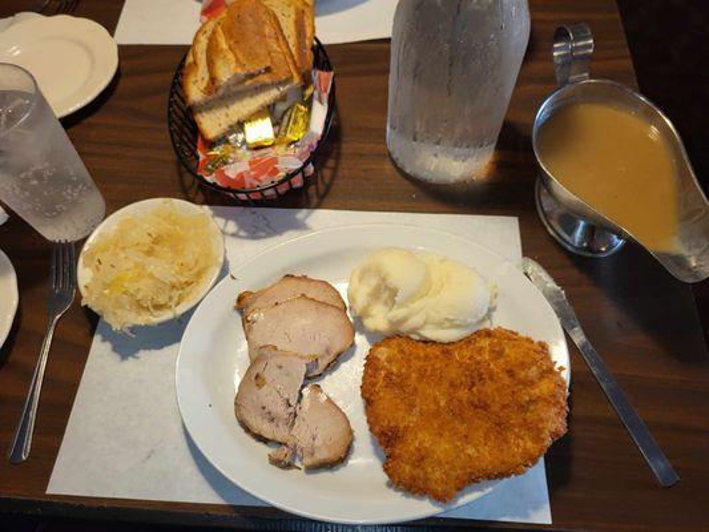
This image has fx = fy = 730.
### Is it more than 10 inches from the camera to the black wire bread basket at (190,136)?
yes

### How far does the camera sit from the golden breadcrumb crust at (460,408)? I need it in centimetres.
54.4 centimetres

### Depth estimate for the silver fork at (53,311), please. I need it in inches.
24.0 inches

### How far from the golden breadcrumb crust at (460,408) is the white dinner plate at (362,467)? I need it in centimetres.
8.5 centimetres

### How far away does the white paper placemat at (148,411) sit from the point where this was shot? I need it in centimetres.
57.7 centimetres

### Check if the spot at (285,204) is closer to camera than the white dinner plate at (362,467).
no

